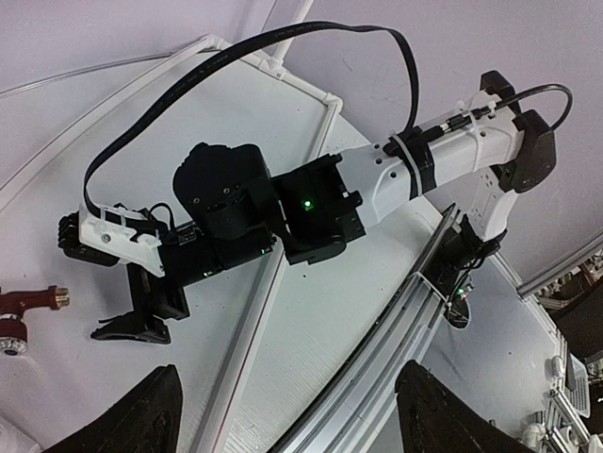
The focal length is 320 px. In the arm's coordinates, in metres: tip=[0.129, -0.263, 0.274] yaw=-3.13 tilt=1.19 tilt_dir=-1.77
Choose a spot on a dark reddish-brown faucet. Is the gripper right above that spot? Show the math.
Dark reddish-brown faucet: at (47, 297)
Spot straight below the gripper: (180, 418)
Offset right in the image: about -0.172 m
Offset up in the image: about 0.091 m
Image right, in the arm's axes = (cos(yaw), sin(yaw)) = (cos(-3.13), sin(-3.13)) = (-1.000, -0.012)
Image up, in the arm's axes = (-sin(yaw), cos(yaw)) = (0.012, -1.000)
Move = offset right * image right + offset up * image up = -0.172 * (-1.000, -0.012) + 0.091 * (0.012, -1.000) = (0.173, -0.089) m
New position = tip + move = (0.129, -0.263) + (0.173, -0.089) = (0.302, -0.352) m
Length of the move = sqrt(0.173^2 + (-0.089)^2) = 0.195 m
Lined up (within 0.02 m)? 0.195 >= 0.02, so no
